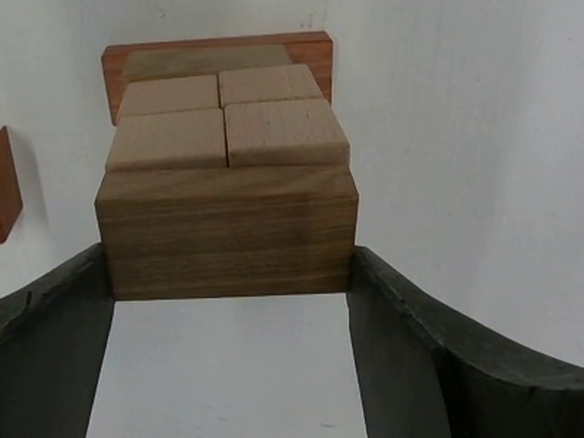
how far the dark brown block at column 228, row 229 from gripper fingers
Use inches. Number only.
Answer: 0.7
